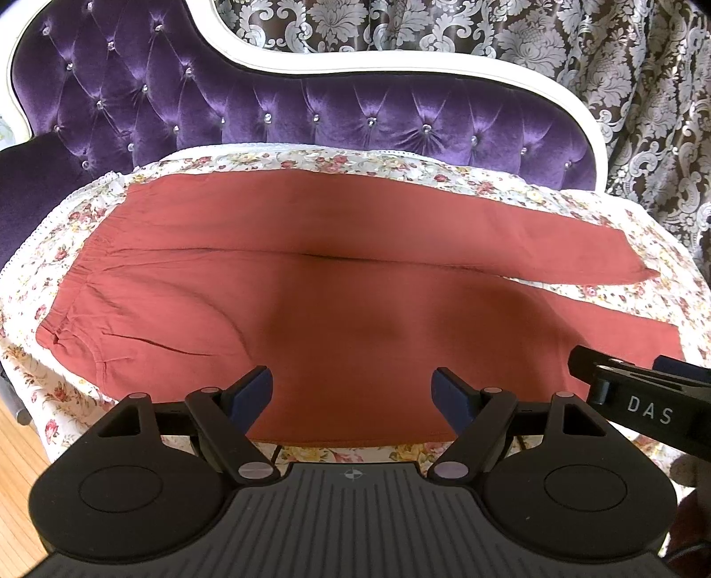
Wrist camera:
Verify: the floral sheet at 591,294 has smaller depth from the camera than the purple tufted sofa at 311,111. Yes.
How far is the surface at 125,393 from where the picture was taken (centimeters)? ~23.6 centimeters.
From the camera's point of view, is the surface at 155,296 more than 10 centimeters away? Yes.
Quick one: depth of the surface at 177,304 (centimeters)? ~29.5 centimeters.
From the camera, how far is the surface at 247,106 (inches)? ~21.0 inches.
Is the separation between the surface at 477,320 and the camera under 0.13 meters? No.
